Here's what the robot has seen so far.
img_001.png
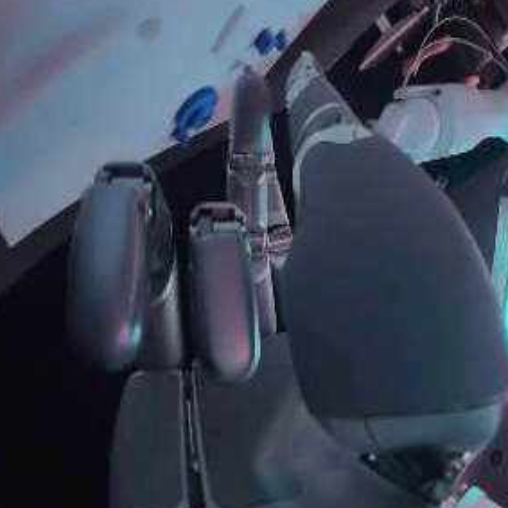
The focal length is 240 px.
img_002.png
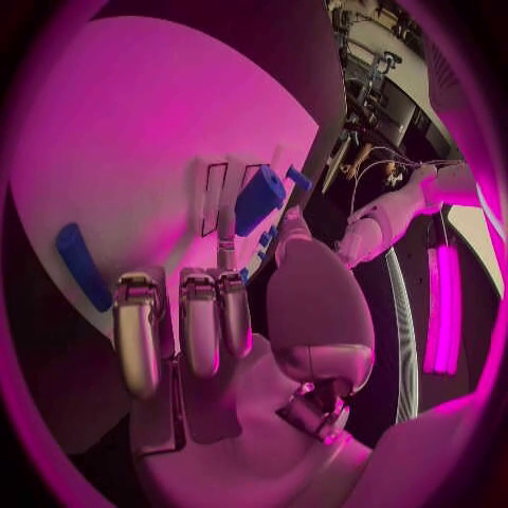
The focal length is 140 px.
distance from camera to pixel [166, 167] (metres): 0.073
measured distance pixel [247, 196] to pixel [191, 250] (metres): 0.070
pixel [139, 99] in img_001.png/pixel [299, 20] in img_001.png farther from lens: pixel [299, 20] in img_001.png
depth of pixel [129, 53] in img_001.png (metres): 0.132
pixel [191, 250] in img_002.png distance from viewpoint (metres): 0.137
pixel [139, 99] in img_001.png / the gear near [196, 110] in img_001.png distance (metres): 0.094
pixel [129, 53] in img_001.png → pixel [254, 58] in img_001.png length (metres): 0.187
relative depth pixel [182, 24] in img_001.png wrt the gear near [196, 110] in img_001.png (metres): -0.129
